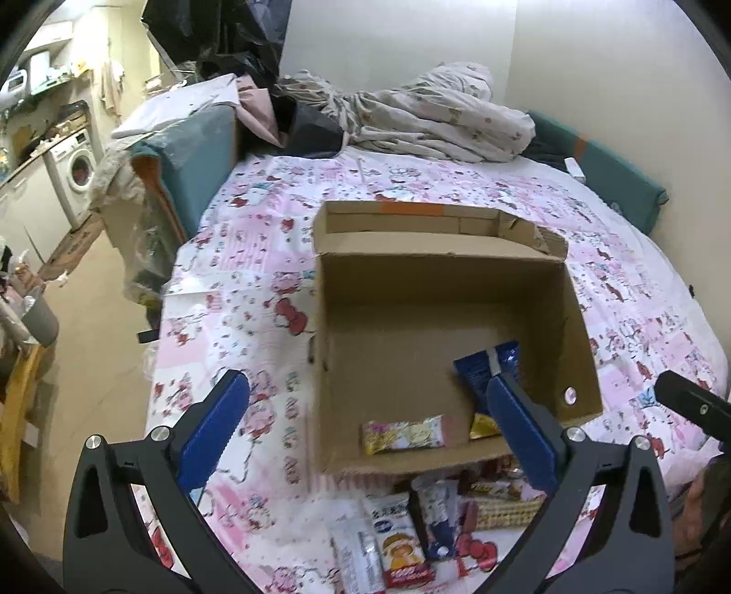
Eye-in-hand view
Q1. The spot at pixel 285,464 is it farther from camera than the spot at pixel 532,246? Return a boolean.
A1. False

Q2. What's the depth of the spot at pixel 285,367 in this frame? In mm, please. A rough figure will do. Number only.
A2. 318

Q3. Distance of the spot at pixel 285,464 relative to the spot at pixel 170,299? In mm, please. A rough figure will do. Number only.
A3. 317

Q4. Compute the depth of the spot at pixel 210,304 in camera coordinates. In mm, please. A rough figure will do. Number only.
A4. 373

